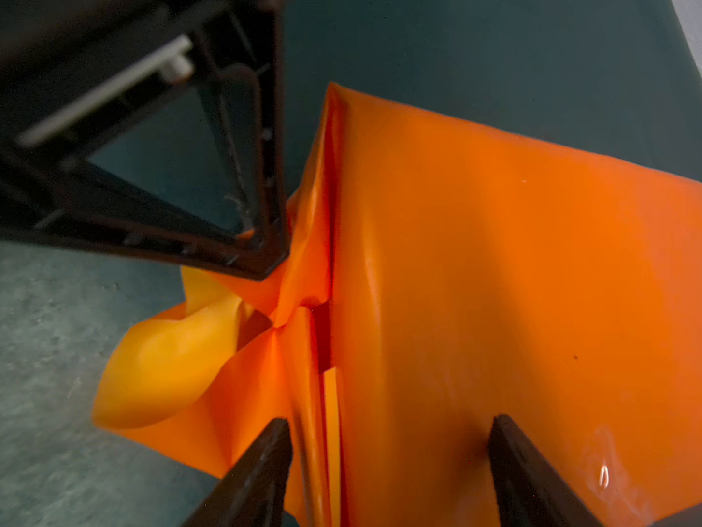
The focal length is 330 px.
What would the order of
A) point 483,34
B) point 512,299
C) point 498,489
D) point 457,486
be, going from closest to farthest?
point 498,489
point 457,486
point 512,299
point 483,34

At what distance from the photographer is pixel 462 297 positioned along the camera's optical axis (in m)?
0.104

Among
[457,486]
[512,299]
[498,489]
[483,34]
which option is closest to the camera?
[498,489]

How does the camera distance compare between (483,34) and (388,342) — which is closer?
(388,342)

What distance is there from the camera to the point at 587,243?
131 millimetres

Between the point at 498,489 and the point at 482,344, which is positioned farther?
the point at 482,344

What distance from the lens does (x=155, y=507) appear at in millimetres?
135

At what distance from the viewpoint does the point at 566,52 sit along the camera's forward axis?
0.280m

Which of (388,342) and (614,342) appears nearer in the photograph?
(388,342)

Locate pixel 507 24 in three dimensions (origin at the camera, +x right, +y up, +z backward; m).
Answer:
(0.133, 0.187, -0.259)

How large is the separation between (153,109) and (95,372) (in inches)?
4.58

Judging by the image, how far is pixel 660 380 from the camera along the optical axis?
135 mm

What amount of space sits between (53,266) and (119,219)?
0.097m

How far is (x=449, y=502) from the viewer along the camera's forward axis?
0.088m

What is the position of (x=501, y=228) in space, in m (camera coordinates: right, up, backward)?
(0.056, 0.012, -0.116)

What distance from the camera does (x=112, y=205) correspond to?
0.071 meters

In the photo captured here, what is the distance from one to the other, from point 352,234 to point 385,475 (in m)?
0.062

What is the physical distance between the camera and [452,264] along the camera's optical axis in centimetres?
10.5

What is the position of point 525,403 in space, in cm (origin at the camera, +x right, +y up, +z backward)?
(6.0, -4.4, -10.6)

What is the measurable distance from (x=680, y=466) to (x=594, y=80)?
30.5cm

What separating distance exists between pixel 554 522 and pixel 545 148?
0.412ft

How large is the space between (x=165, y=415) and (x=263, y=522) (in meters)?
0.060

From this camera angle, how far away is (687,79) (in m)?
0.351
